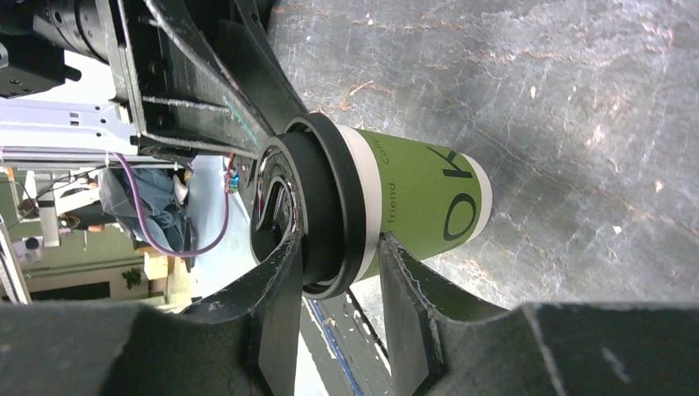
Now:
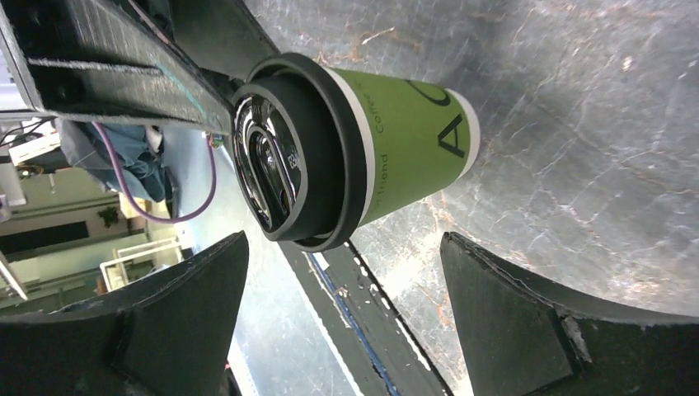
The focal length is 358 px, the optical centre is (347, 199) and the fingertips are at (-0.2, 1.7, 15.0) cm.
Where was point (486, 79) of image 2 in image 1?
[438, 114]
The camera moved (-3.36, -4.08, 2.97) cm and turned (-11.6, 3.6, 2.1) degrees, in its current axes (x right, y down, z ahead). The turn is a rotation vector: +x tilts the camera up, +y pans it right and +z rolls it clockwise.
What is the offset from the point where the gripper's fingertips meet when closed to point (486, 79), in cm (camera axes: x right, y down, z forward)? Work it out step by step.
Same point in image 1: (438, 114)
Lens distortion: small
Without the rotation = (438, 114) rotated by (11.6, -3.6, -2.1) degrees = (415, 31)
Shift in x = 415 - 486 = -71 px
Pixels from centre = 415 - 347 = 68 px
Depth = (focal length × move right - pixels from centre × move ahead) / shift = (358 × (-3.36) - 68 × 2.97) / (-71) = (-1202.88 - 201.96) / (-71) = -1404.84 / (-71) = 19.8 cm
Right of the camera = (x - centre x) × depth / focal length = (486 - 347) × 19.8 / 358 = 7.7 cm
Down from the camera = (y - centre y) × depth / focal length = (79 - 199) × 19.8 / 358 = -6.6 cm
Offset = (right, down, depth) - fingertips = (7.7, -6.6, 19.8) - (-0.2, 1.7, 15.0) = (7.9, -8.3, 4.8) cm
Would the fingertips close on that exact spot? no
